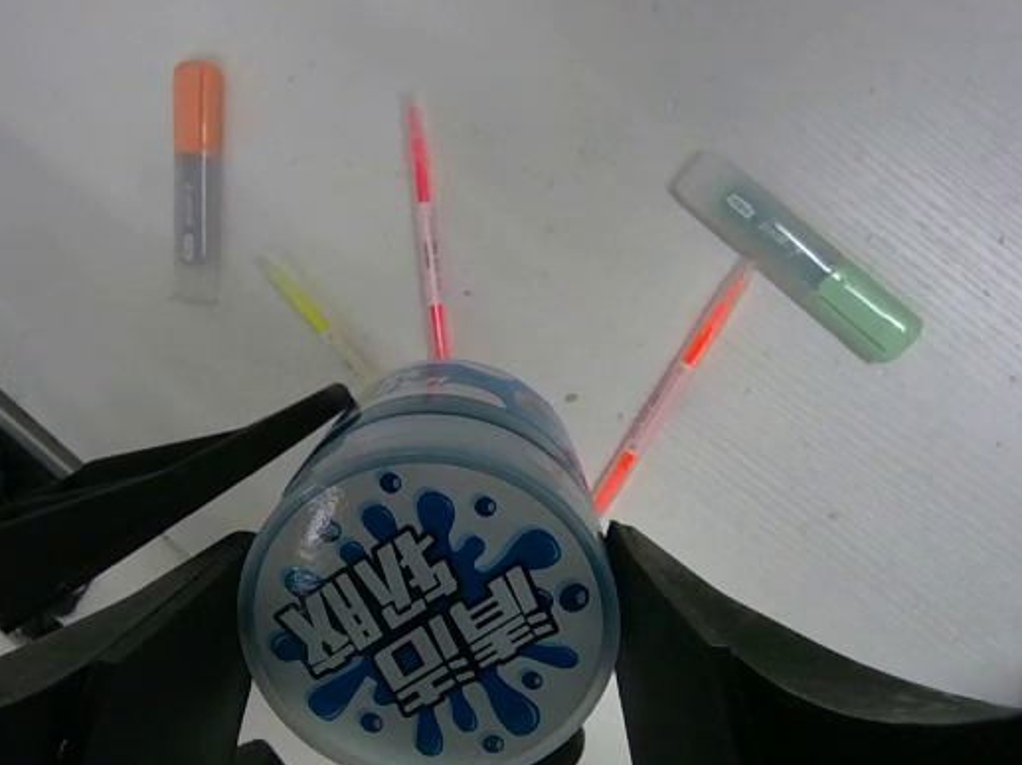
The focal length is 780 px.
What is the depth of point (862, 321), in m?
0.32
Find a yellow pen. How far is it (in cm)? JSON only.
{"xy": [285, 281], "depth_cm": 40.0}
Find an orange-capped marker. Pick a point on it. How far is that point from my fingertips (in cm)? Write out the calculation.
Where the fingertips would meet: pixel (434, 545), depth ≈ 14.9 cm
Orange-capped marker: pixel (196, 78), depth ≈ 38.1 cm
Ahead = object depth - fingertip depth = 38.1 - 14.9 = 23.2 cm
Right of the fingertips ≈ -12.5 cm
Down from the fingertips ≈ -19.9 cm
Total distance = sqrt(ahead^2 + right^2 + down^2) = sqrt(23.2^2 + (-12.5)^2 + (-19.9)^2) = 33.0 cm
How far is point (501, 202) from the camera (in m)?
0.36
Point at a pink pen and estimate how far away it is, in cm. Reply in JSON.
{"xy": [422, 163], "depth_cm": 36.9}
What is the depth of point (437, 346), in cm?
38.0
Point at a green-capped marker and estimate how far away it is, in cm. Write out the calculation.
Pixel: (742, 212)
Edge pixels: (686, 167), (904, 349)
Apparent size = sqrt((904 - 686)^2 + (349 - 167)^2) = 284 px
Real size ≈ 11.9 cm
Distance = focal length * real size / apparent size = 780 * 11.9 / 284 = 32.7 cm
